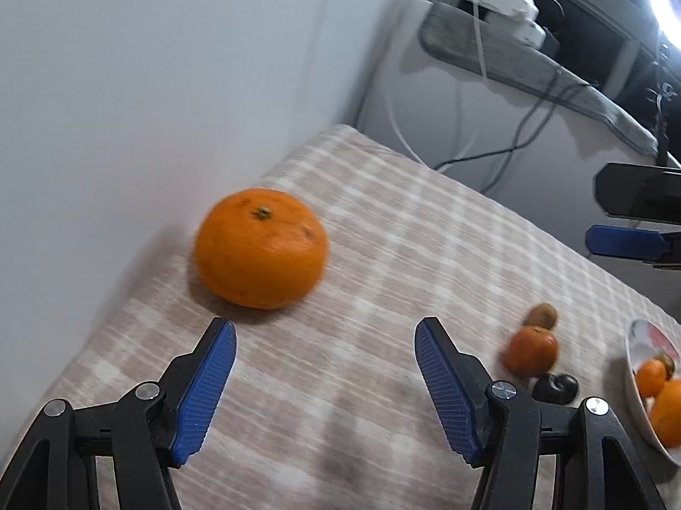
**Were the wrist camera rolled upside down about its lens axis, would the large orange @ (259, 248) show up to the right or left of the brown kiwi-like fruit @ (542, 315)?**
Right

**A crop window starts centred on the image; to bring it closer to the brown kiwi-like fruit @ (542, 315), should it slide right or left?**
Right

